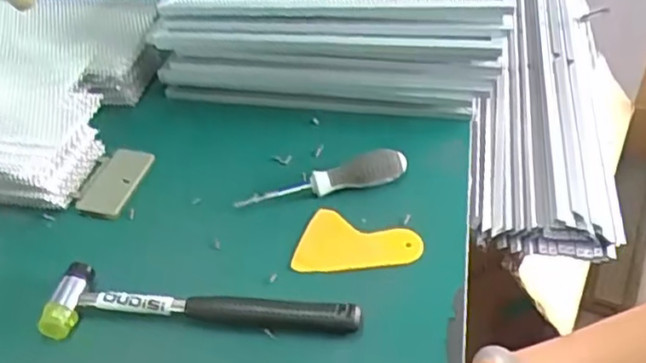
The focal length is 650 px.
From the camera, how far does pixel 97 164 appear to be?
2.115ft

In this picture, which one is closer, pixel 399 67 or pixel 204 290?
pixel 204 290

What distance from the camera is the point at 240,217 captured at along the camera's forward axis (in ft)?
1.891

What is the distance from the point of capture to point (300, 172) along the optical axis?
24.73 inches

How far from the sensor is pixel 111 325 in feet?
1.654

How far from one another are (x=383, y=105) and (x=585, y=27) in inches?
23.28

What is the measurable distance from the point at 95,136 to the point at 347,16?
0.279m

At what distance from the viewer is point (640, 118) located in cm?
120.4

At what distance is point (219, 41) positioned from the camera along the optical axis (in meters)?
0.626

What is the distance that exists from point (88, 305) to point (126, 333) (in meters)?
0.039

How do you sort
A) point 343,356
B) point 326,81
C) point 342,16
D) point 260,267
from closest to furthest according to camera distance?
point 343,356, point 260,267, point 342,16, point 326,81

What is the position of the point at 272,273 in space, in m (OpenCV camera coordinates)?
(-0.041, 0.075, 0.531)

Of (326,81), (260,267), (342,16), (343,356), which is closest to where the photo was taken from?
(343,356)

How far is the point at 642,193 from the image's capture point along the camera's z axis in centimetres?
124.5

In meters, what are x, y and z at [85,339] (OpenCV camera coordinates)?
(-0.183, 0.122, 0.504)

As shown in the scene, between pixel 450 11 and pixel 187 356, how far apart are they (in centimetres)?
37.3

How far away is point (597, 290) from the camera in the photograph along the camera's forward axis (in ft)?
3.550

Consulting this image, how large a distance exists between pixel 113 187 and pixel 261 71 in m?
0.184

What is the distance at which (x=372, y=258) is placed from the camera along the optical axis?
21.11 inches

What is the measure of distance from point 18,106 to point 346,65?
324mm

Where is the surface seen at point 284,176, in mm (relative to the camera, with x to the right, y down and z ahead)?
(-38, -5, 631)

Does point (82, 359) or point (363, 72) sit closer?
point (82, 359)
